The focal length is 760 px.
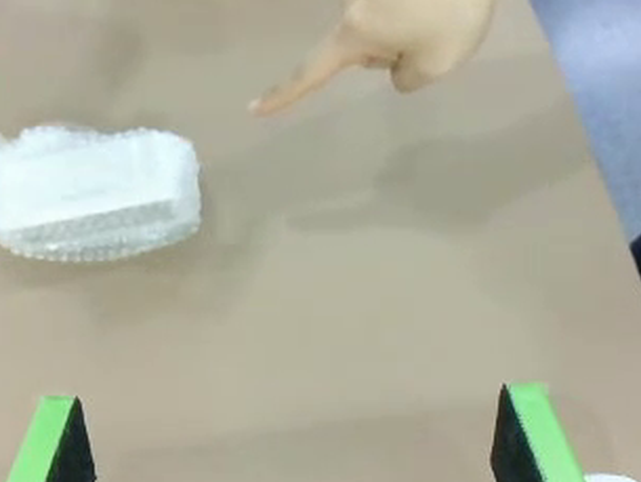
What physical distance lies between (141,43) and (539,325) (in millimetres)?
408

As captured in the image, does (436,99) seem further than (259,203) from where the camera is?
Yes

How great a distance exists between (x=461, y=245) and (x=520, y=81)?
0.167m

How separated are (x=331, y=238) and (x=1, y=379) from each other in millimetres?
261

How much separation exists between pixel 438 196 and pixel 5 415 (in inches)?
13.96

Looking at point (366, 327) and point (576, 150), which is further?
point (576, 150)

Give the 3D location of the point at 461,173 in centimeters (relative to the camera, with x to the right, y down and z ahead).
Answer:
(10.9, -5.1, 58.3)

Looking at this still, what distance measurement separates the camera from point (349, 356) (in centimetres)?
51.9

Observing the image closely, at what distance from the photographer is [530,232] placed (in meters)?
0.560

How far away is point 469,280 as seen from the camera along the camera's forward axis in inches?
21.39

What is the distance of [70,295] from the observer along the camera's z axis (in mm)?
541

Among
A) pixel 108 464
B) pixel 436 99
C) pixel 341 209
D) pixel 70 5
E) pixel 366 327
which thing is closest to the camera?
pixel 108 464

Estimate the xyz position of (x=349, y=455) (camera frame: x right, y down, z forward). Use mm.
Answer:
(20, 140, 489)

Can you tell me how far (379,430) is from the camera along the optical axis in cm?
49.6

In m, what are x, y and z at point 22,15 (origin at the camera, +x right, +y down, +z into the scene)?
(-0.283, -0.212, 0.669)

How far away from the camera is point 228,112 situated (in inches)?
24.12

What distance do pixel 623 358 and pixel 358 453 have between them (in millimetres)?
198

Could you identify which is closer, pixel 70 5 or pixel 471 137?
pixel 471 137

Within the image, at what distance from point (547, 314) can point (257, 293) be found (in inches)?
8.14

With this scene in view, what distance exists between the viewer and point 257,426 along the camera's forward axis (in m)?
0.498

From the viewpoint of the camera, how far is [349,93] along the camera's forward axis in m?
0.620

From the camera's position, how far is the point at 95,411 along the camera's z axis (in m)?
0.501

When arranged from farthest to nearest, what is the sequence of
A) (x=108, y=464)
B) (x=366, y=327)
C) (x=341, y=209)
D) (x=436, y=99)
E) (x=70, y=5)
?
(x=70, y=5) > (x=436, y=99) > (x=341, y=209) > (x=366, y=327) > (x=108, y=464)
